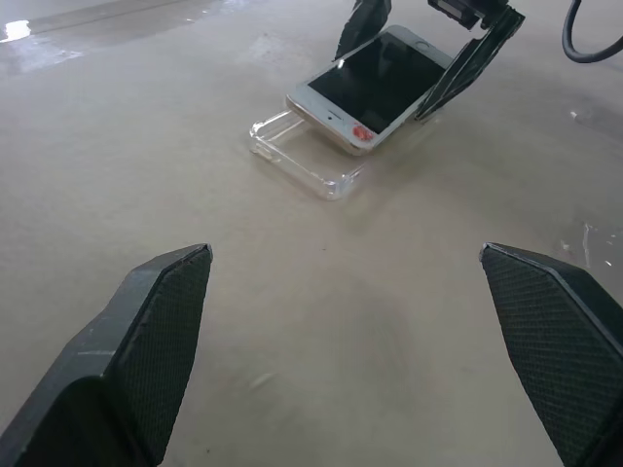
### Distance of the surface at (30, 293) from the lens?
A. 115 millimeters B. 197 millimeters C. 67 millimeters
A.

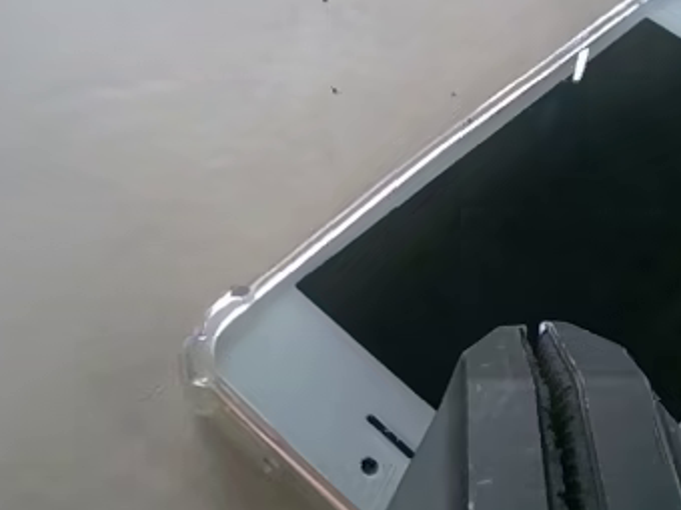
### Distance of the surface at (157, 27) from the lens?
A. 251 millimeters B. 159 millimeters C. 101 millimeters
B.

